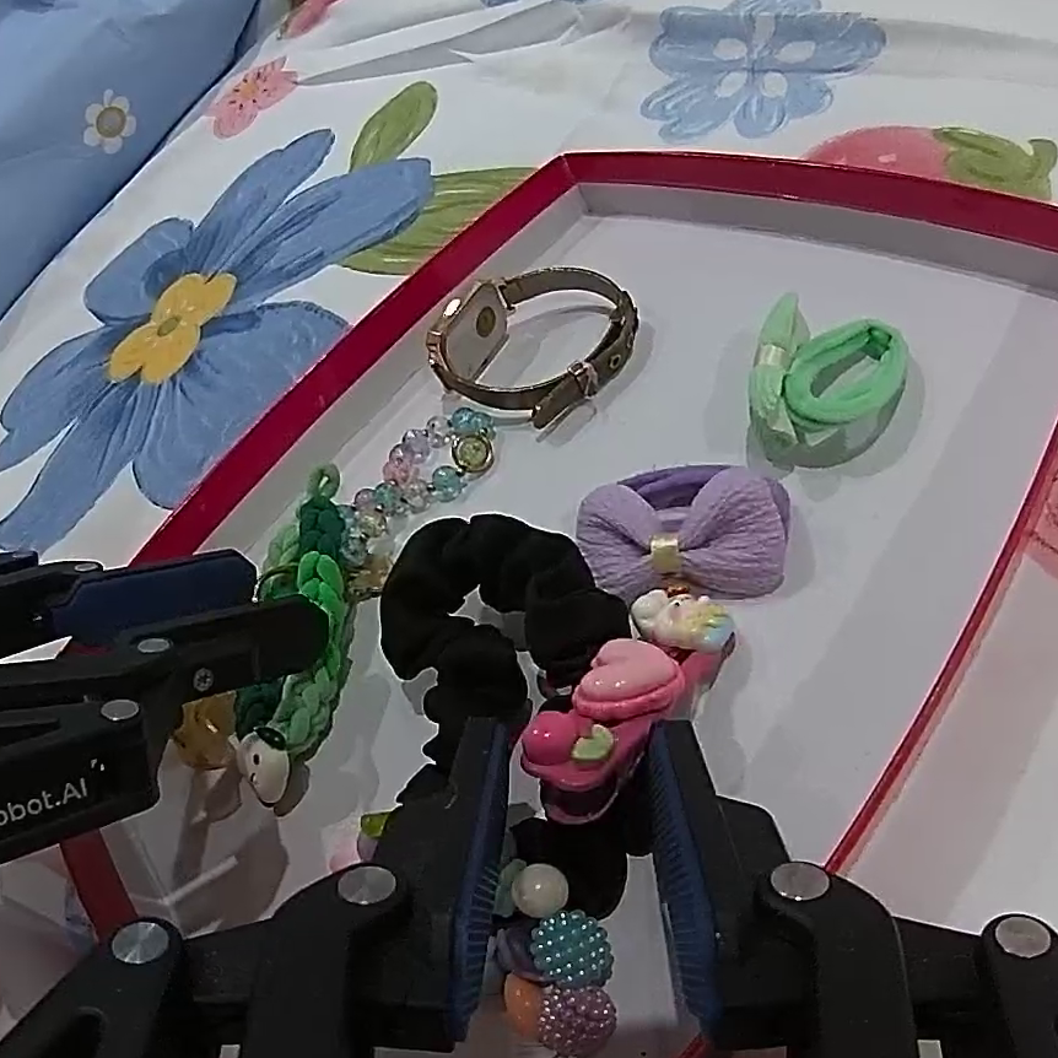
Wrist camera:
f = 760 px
Distance of the black scrunchie located at [524, 570] from the lens? Give it in cm. Number only.
Answer: 16.0
Estimate the actual length of the purple scrunchie located at [722, 514]. Give it in cm. Number only.
Answer: 4.7
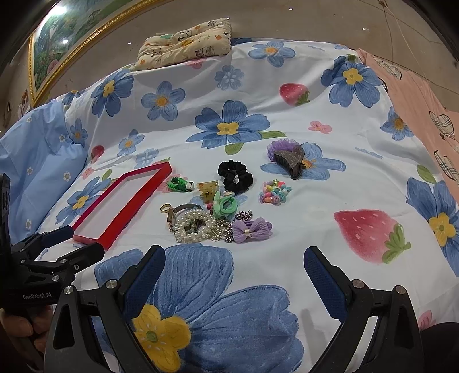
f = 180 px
Distance of the lilac bow located at [257, 228] from the lens? Give it in cm. Number only.
Answer: 21.0
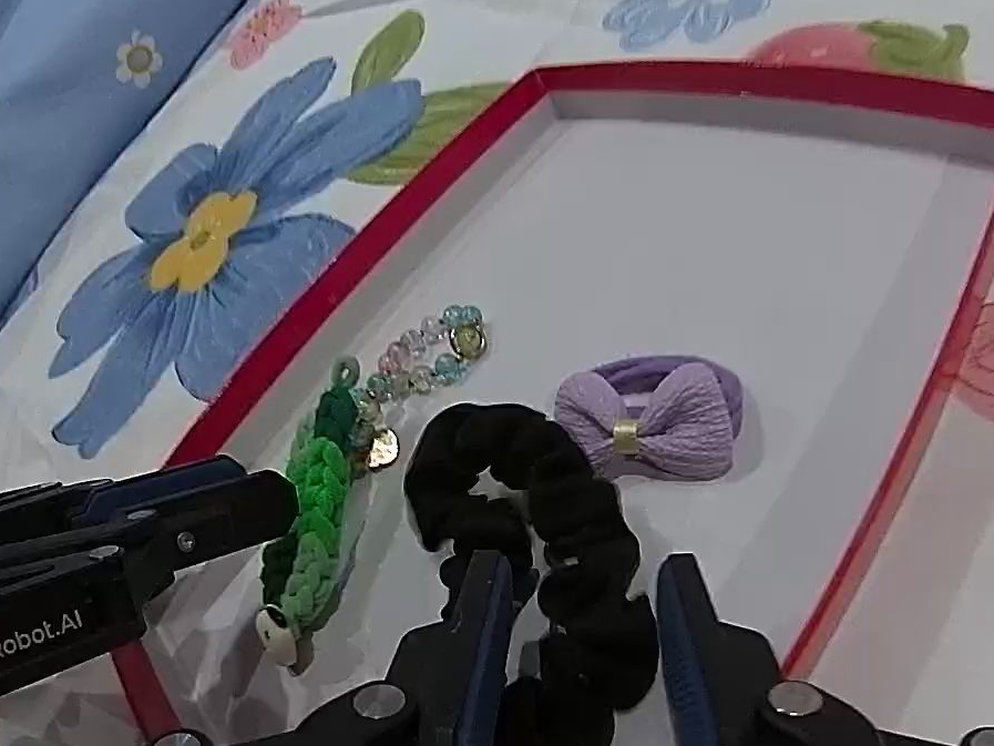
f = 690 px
Distance of the purple scrunchie located at [661, 411] from the lens? Give it in cm. Number only.
Answer: 16.2
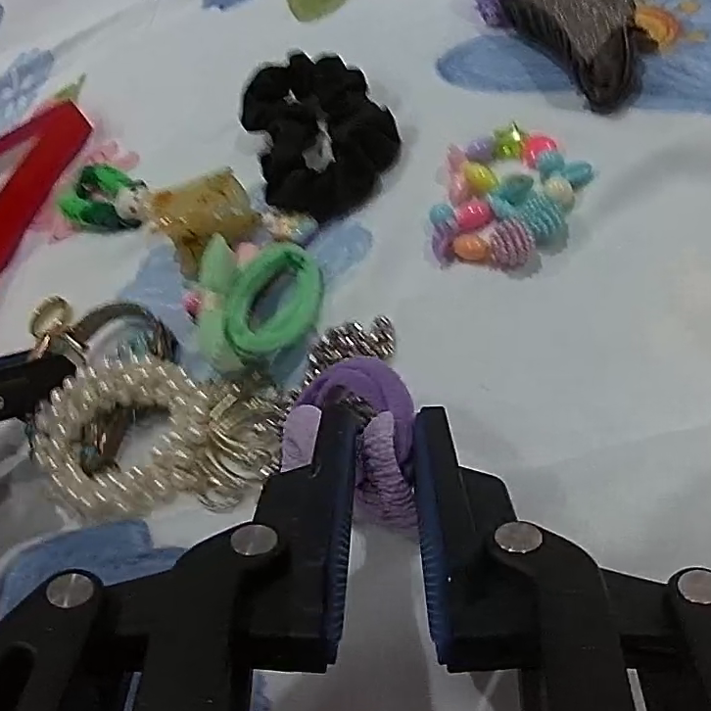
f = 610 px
Distance of the purple scrunchie located at [389, 436] from the lens? Give it in cm. Number only.
Answer: 12.0
